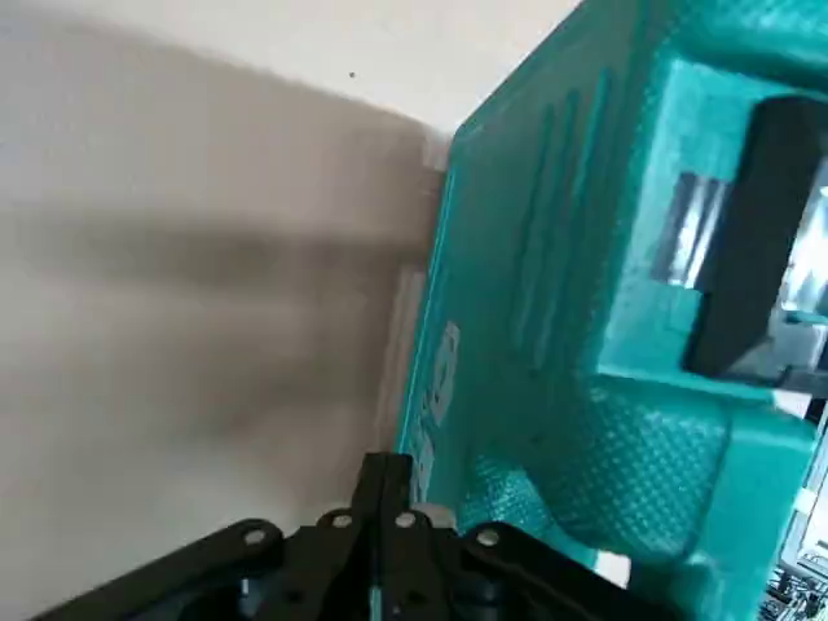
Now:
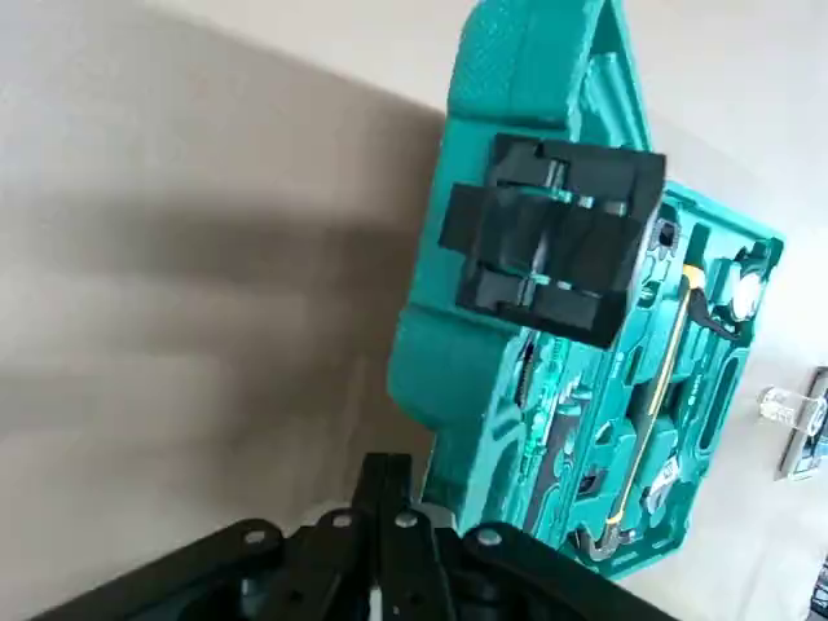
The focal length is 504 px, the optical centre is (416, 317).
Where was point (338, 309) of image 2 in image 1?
[140, 270]
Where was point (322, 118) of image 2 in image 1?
[93, 52]
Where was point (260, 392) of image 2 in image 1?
[45, 361]
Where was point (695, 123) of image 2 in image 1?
hidden
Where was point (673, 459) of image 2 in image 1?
hidden
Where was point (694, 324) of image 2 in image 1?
hidden
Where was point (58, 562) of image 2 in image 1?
out of view
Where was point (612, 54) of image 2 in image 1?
out of view
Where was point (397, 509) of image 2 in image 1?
on the gripper
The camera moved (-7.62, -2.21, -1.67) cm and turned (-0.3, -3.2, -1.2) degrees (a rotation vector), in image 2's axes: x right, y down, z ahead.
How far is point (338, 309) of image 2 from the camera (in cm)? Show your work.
Match in image 1: (140, 270)
Lens distortion: small
Without the rotation = (140, 270) rotated by (0.3, 3.2, 1.2) degrees = (176, 263)
Parallax in x = 176 - 338 = -162 px
Pixels from centre = 176 - 416 = -240 px
Depth = (focal length * move right - pixels from centre * move ahead) / parallax = (504 * (-7.62) - (-240) * (-1.67)) / (-162) = (-3840.48 - 400.8) / (-162) = -4241.28 / (-162) = 26.2 cm
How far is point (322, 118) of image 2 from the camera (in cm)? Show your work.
Match in image 1: (93, 52)
Lens distortion: small
Without the rotation = (93, 52) rotated by (0.3, 3.2, 1.2) degrees = (136, 51)
Parallax in x = 136 - 322 = -186 px
Pixels from centre = 136 - 416 = -280 px
Depth = (focal length * move right - pixels from centre * move ahead) / parallax = (504 * (-7.62) - (-280) * (-1.67)) / (-186) = (-3840.48 - 467.6) / (-186) = -4308.08 / (-186) = 23.2 cm
